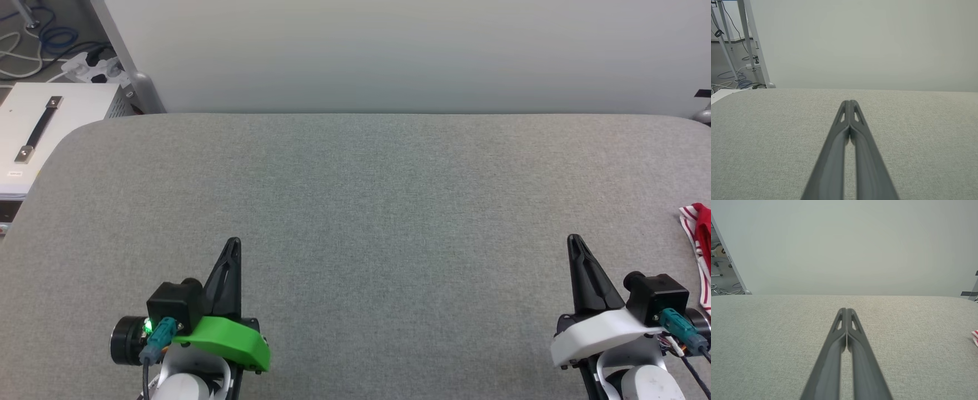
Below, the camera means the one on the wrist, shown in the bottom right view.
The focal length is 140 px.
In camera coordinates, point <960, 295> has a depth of 584 mm.
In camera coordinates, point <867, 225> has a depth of 509 mm.
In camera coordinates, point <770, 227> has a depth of 590 mm.
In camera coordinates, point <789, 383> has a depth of 212 mm.
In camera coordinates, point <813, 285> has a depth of 714 mm.
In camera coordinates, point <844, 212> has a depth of 501 mm.
